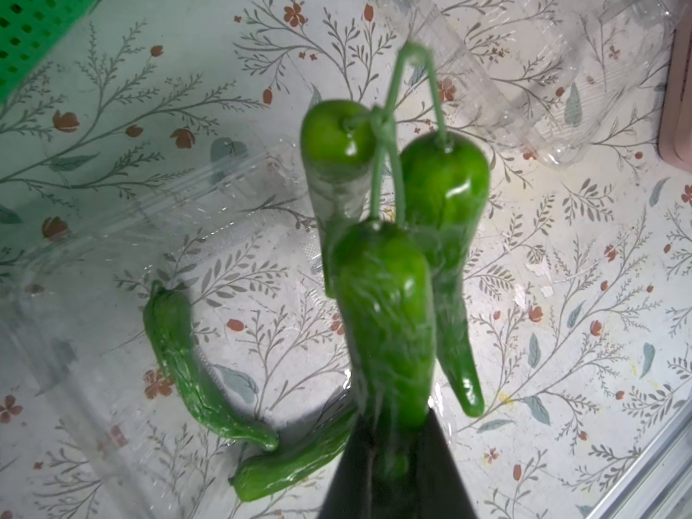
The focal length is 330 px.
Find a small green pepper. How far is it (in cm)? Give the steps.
Position in the image: (167, 313)
Opposite edges: (149, 297), (244, 439)
Apparent span = √((244 − 149)² + (439 − 297)²) = 171 px
Actual span ≈ 8.8 cm
Distance = focal length × actual span / apparent span = 330 × 8.8 / 171 = 17.0 cm
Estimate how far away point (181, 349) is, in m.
0.171
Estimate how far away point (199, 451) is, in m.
0.191
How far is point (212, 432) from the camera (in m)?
0.193
